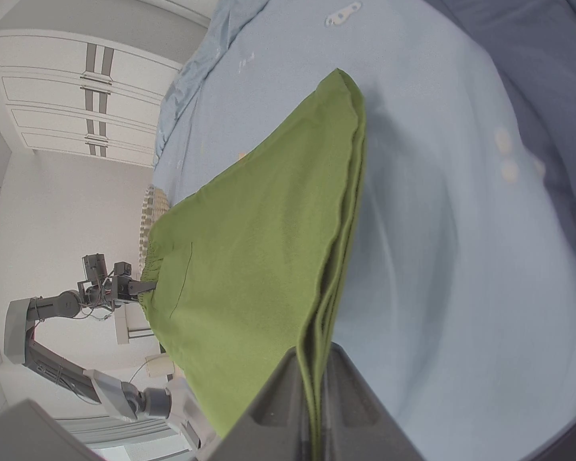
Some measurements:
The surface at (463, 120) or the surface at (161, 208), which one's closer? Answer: The surface at (463, 120).
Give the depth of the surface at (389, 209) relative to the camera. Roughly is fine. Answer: 124 millimeters.
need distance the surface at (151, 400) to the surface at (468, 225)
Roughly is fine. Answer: 692 millimeters.
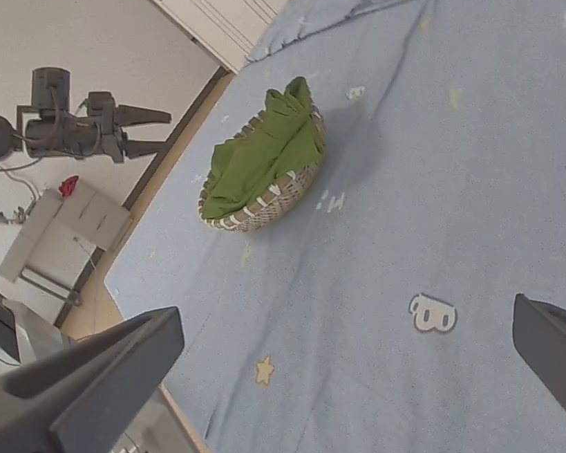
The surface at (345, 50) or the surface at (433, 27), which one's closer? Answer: The surface at (433, 27).
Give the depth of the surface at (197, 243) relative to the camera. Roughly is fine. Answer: 785 millimeters.
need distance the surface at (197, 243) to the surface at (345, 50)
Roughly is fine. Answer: 547 millimeters.
